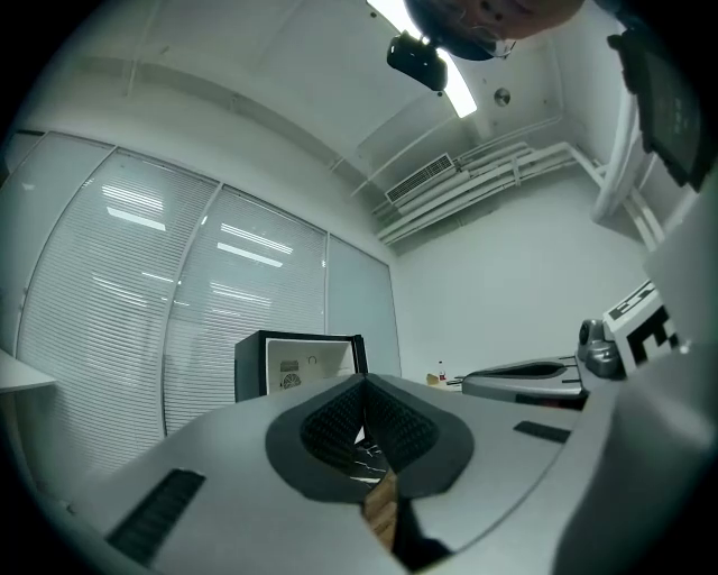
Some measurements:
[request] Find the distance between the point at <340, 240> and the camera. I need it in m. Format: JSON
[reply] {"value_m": 1.84}
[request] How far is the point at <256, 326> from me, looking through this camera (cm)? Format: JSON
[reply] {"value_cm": 99}
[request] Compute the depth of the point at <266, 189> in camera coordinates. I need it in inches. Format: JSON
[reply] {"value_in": 50}
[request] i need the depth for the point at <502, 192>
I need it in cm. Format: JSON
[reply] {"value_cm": 166}
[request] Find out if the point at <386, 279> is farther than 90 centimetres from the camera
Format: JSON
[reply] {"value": true}
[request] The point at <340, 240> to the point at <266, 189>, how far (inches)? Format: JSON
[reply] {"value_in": 36}
